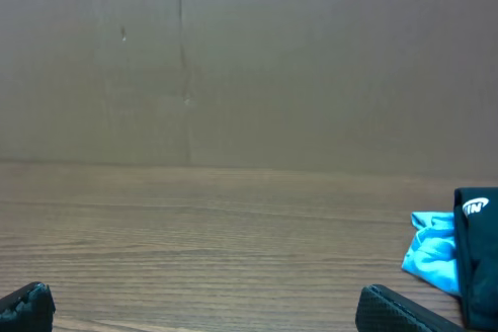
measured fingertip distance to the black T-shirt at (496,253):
33.3 centimeters.
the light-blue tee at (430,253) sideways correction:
24.9 centimeters to the right.
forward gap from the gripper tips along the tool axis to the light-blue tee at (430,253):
22.5 centimeters.
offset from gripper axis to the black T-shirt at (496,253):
26.3 centimeters to the right; 11.1 centimeters down.
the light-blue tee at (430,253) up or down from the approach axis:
Down.
